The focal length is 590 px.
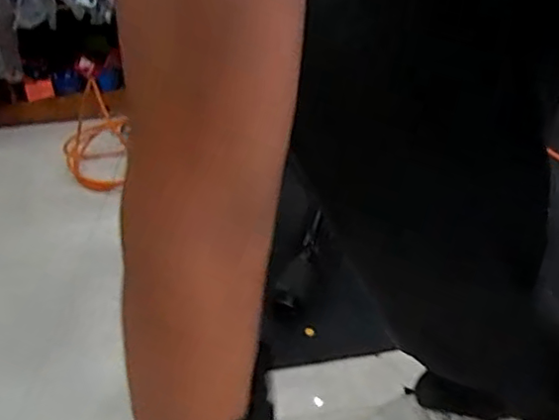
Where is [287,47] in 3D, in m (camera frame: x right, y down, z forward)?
(0.004, -0.072, 0.261)

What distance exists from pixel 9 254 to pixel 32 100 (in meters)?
0.730

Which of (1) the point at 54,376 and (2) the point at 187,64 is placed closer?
(2) the point at 187,64

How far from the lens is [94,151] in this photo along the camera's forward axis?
5.030 feet

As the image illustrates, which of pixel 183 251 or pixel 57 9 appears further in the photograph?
pixel 57 9

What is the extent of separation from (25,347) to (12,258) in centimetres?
32.5

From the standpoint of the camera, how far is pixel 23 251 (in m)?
1.322

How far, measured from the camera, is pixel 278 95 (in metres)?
0.267

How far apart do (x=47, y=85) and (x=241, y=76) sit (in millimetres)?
1799

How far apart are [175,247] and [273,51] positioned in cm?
10.2

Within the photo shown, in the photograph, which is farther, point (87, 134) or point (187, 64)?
point (87, 134)

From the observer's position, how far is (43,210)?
1.441m

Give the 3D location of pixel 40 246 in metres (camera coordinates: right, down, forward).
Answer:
(-0.525, 0.079, 1.321)

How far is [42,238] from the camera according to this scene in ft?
4.492

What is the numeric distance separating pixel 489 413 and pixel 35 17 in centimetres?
158.3

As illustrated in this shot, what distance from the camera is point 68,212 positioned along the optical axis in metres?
1.398

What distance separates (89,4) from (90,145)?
1.618 feet

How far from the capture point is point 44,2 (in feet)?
5.512

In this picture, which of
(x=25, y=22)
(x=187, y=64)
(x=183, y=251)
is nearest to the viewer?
(x=187, y=64)

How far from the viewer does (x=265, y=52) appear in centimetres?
25.6

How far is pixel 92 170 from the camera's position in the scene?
1466mm

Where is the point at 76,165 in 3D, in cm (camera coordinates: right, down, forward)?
(-50.1, -10.9, 148.4)

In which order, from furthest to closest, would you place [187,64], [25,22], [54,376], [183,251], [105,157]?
[25,22] > [105,157] > [54,376] > [183,251] > [187,64]
